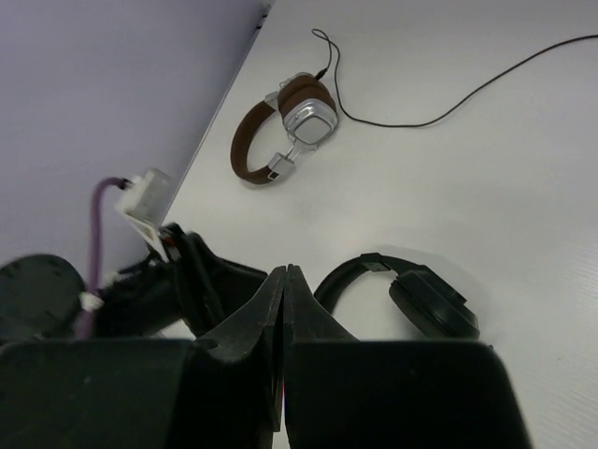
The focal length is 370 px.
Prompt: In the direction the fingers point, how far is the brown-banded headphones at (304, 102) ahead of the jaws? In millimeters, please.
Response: 365 mm

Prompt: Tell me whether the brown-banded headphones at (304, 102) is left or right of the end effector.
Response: right

